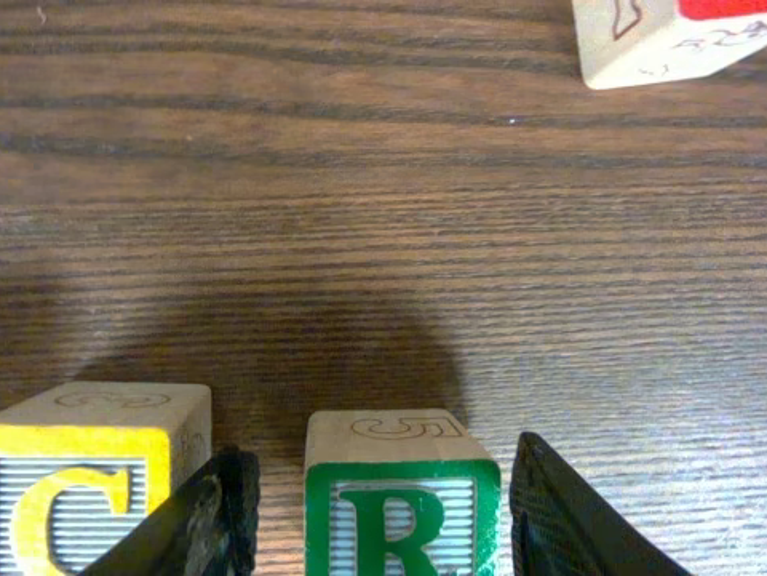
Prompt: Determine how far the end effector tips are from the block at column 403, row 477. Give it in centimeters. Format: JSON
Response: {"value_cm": 1.9}

